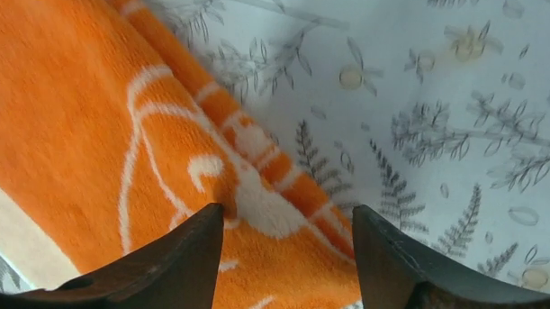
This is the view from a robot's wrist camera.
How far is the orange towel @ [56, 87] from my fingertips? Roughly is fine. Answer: 0.12 metres.
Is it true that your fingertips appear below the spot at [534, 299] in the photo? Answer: No.
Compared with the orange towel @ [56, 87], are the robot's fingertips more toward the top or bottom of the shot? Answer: Bottom.
